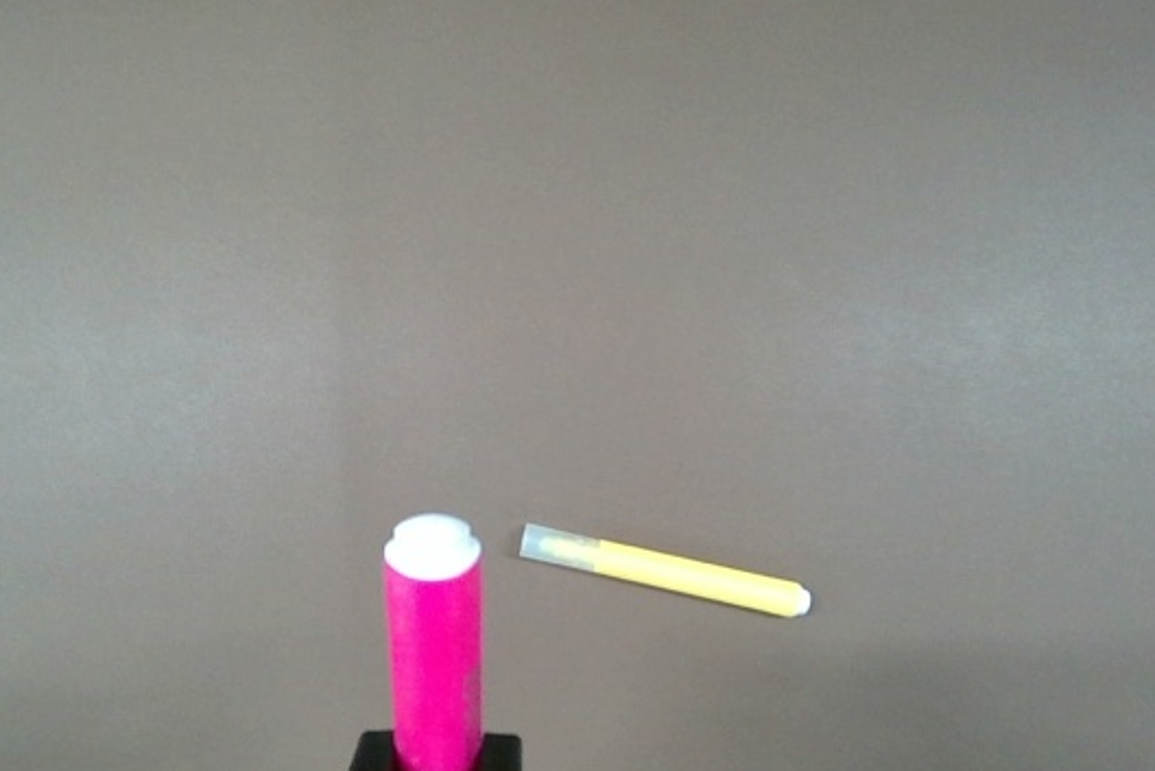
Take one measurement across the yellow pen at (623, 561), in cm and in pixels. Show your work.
Real size ≈ 13.0 cm
Endpoints: (522, 538), (807, 603)
Size in pixels = √((807 − 522)² + (603 − 538)²) = 292 px
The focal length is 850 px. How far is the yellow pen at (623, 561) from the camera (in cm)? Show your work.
Distance = focal length × real size ÷ size in pixels = 850 × 13.0 ÷ 292 = 37.8 cm
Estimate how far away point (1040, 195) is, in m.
0.379
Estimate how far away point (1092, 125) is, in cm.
37.8
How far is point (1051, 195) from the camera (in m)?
0.378
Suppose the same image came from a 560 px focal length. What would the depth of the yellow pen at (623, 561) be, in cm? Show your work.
Distance = focal length × real size ÷ size in pixels = 560 × 13.0 ÷ 292 = 24.9 cm
